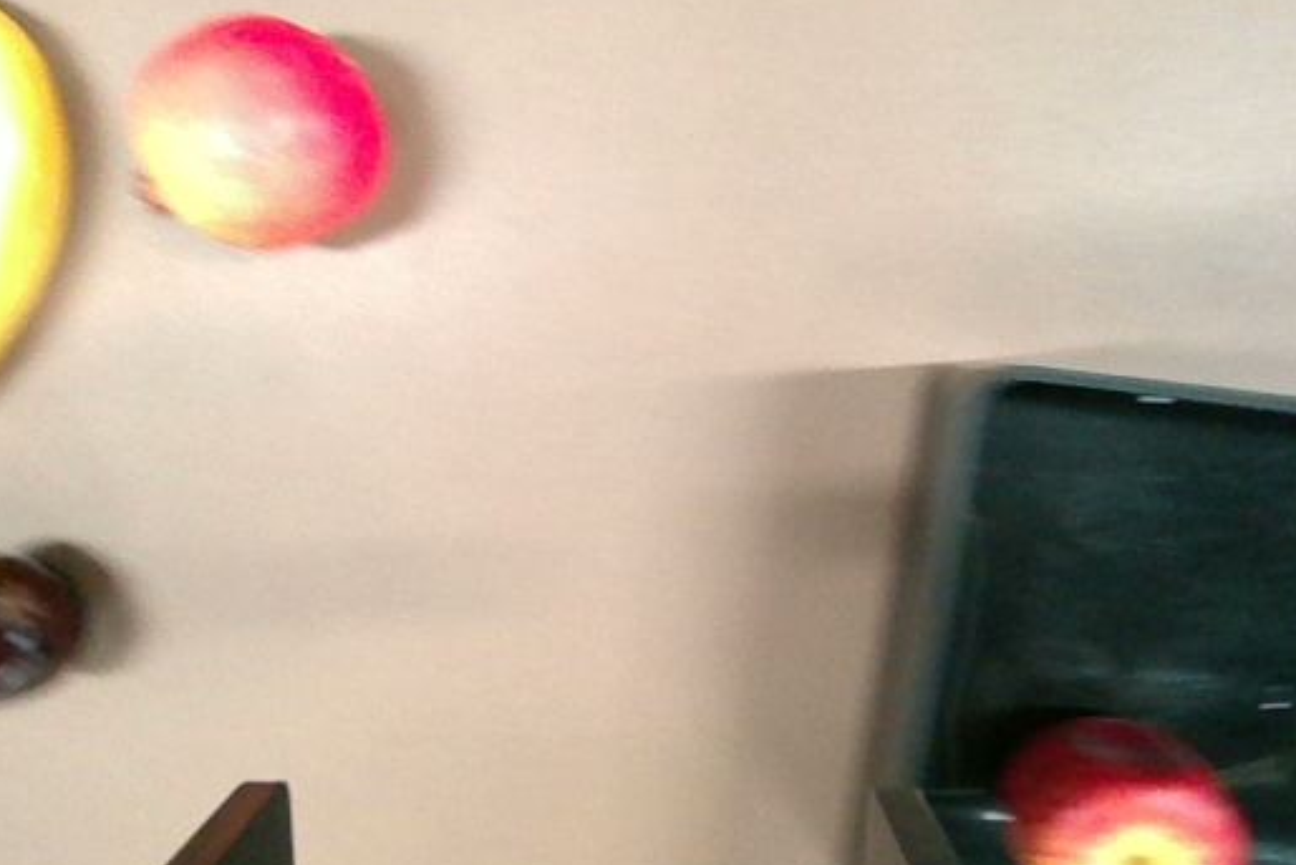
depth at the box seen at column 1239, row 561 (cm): 36.3
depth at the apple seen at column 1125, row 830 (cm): 32.2
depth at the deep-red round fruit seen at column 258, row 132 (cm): 29.9
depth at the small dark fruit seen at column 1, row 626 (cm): 37.1
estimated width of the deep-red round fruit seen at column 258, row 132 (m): 0.080
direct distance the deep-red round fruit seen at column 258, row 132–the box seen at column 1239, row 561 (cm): 37.4
